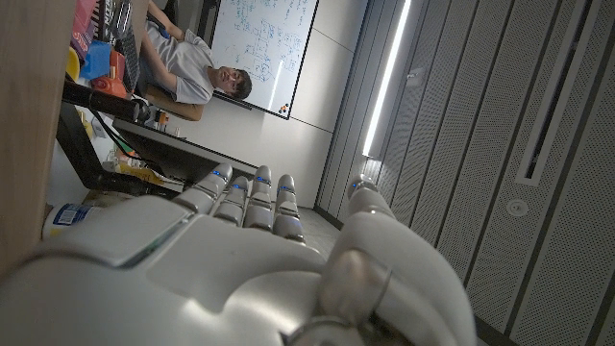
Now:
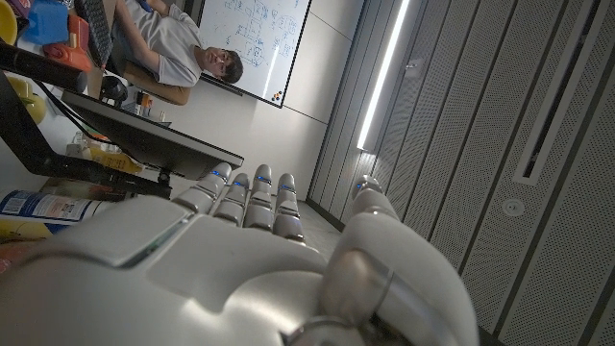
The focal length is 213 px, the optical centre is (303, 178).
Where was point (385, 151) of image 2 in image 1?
[390, 158]
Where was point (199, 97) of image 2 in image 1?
[211, 113]
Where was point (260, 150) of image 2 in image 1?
[269, 159]
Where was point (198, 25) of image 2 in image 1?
[210, 47]
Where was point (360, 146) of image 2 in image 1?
[366, 153]
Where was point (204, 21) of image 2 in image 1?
[215, 43]
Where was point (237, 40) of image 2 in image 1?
[246, 58]
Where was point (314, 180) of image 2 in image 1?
[322, 187]
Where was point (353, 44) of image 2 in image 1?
[355, 56]
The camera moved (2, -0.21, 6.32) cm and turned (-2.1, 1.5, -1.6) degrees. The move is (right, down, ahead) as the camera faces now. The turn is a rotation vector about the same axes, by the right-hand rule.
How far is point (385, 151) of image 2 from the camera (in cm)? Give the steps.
Same point in image 1: (390, 158)
Lens distortion: small
Without the rotation = (390, 158) rotated by (2.1, -1.5, 1.6) degrees = (385, 153)
Disparity in y = 153 - 151 = 2 px, too small to triangulate
Depth by eye: about 165.5 cm
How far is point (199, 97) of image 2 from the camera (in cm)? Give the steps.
Same point in image 1: (211, 113)
Lens distortion: small, but non-square pixels can throw off triangulation
Depth by eye: about 187.3 cm
